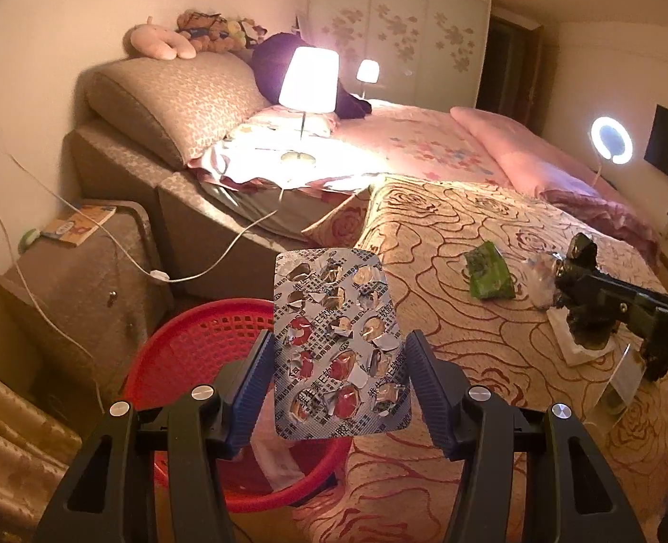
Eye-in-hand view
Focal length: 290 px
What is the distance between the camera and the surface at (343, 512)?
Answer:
12.3 cm
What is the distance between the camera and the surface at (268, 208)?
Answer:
79.1 cm
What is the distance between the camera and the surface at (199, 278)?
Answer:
90.4 cm
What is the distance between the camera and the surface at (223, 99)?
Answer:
97.0 cm
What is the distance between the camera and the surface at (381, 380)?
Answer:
11.1 cm
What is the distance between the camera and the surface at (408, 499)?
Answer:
11.8 cm
